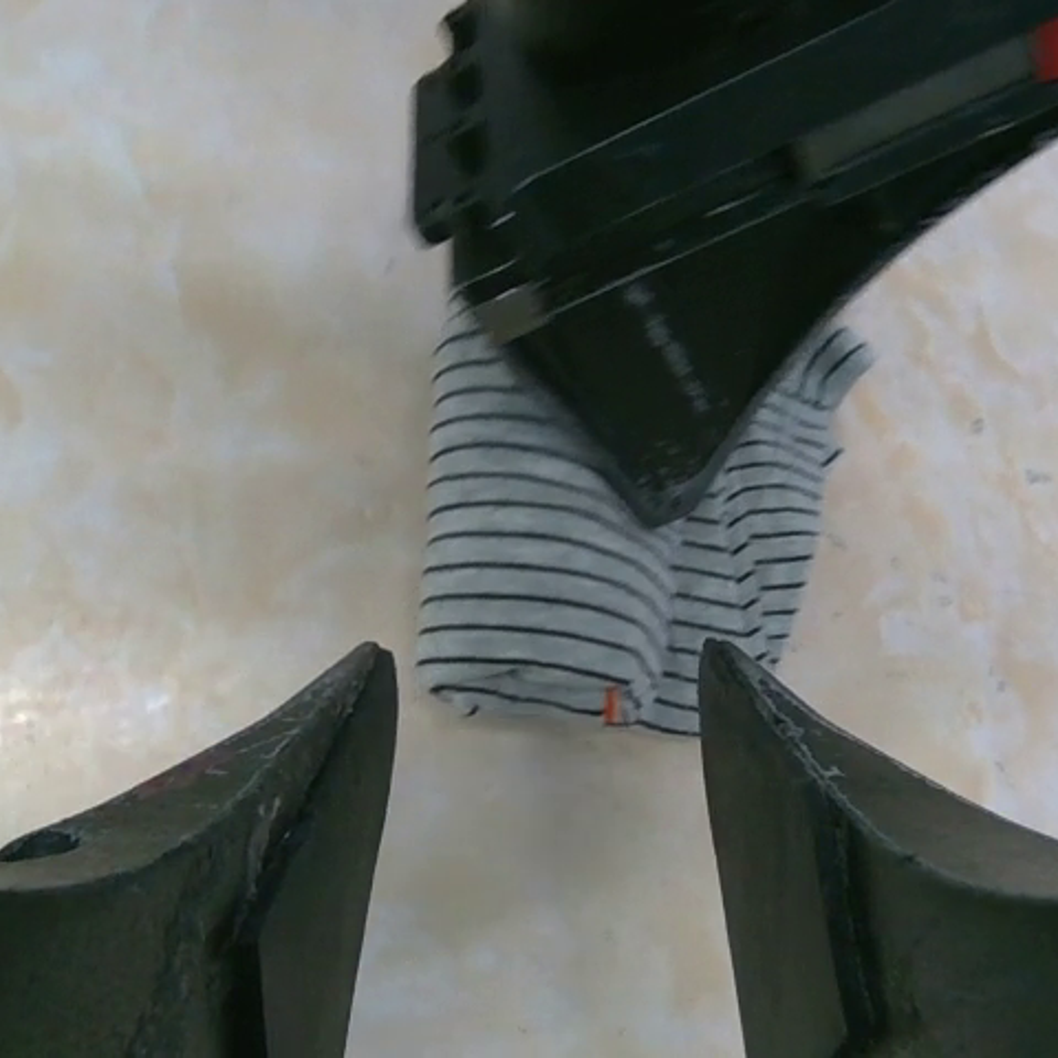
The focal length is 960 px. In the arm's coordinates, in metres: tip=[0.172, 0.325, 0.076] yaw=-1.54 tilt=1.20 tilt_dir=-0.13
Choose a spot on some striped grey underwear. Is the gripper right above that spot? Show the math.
Striped grey underwear: at (576, 605)
Where the gripper would land: (473, 696)
Error right in the image ≈ 0.017 m
Error up in the image ≈ 0.017 m
Image right, in the arm's axes = (cos(yaw), sin(yaw)) = (cos(-1.54), sin(-1.54)) = (0.031, -1.000)
Image up, in the arm's axes = (-sin(yaw), cos(yaw)) = (1.000, 0.031)
Move = error right · image right + error up · image up = 0.017 · (0.031, -1.000) + 0.017 · (1.000, 0.031) = (0.018, -0.016) m
New position = tip + move = (0.172, 0.325) + (0.018, -0.016) = (0.190, 0.309) m
Length of the move = √(0.018² + (-0.016)²) = 0.024 m
Lined up (within 0.02 m)? 0.024 ≥ 0.02, so no
